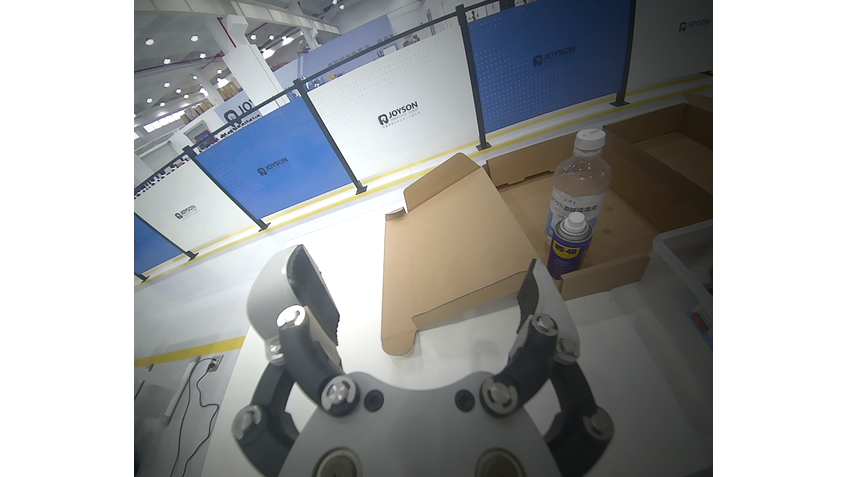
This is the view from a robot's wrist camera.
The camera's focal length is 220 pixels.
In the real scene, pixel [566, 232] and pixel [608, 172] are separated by 0.09 m, point to point.
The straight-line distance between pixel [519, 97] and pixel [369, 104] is 1.46 m.
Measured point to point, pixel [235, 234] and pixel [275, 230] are 0.90 m apart.
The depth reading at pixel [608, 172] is 0.25 m.
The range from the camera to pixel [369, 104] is 2.00 m.
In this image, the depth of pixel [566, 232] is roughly 0.26 m.
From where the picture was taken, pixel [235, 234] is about 2.95 m away.
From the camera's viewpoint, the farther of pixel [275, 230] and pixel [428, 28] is pixel [275, 230].
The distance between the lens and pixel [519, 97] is 2.05 m.
